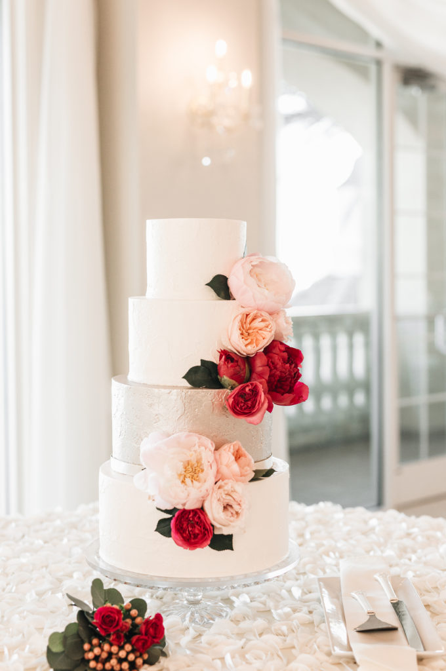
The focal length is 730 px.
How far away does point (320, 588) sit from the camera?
126cm

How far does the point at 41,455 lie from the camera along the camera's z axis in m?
2.80

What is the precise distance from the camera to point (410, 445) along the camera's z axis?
415 cm

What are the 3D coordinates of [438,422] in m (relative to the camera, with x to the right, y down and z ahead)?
(1.27, 0.52, 4.29)

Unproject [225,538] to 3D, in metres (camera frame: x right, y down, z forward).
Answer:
(0.00, 0.32, 1.16)

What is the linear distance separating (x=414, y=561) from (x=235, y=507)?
1.73 feet

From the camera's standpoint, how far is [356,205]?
220 inches

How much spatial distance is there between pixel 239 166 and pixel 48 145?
824 millimetres

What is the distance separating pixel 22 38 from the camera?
2.76m

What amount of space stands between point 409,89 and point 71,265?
2306 millimetres

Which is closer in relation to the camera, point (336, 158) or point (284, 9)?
point (284, 9)

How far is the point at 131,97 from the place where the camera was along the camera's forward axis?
285 centimetres

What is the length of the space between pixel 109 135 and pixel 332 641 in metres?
2.38

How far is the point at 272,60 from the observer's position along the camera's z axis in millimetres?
3160

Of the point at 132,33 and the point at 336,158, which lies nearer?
the point at 132,33

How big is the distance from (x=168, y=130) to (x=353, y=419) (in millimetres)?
3162

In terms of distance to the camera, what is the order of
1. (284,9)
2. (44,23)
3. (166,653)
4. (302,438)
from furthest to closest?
(302,438)
(284,9)
(44,23)
(166,653)

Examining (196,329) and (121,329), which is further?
(121,329)

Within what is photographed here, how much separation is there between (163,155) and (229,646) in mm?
2180

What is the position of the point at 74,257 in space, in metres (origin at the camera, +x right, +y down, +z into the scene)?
(-0.57, -0.30, 2.81)

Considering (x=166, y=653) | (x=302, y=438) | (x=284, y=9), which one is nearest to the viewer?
(x=166, y=653)

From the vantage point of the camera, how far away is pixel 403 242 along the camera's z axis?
13.4ft

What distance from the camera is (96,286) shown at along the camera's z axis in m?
2.87
